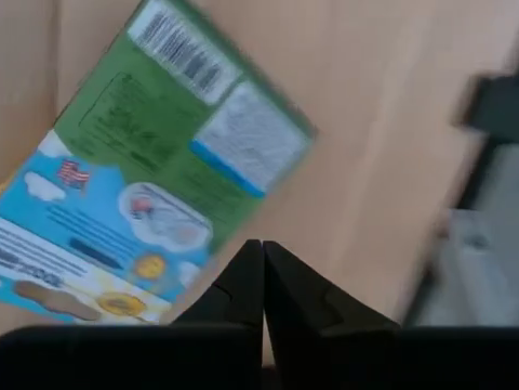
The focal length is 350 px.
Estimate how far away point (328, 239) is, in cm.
18.4
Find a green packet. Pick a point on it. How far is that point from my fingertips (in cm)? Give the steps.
Where the fingertips would meet: pixel (263, 259), depth ≈ 11.0 cm
Green packet: pixel (176, 140), depth ≈ 11.5 cm
Forward = object depth - fingertip depth = 11.5 - 11.0 = 0.5 cm
Right of the fingertips ≈ -2.8 cm
Down from the fingertips ≈ -3.8 cm
Total distance = sqrt(forward^2 + right^2 + down^2) = sqrt(0.5^2 + (-2.8)^2 + (-3.8)^2) = 4.7 cm
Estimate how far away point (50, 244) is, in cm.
11.7
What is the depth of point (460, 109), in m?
0.173
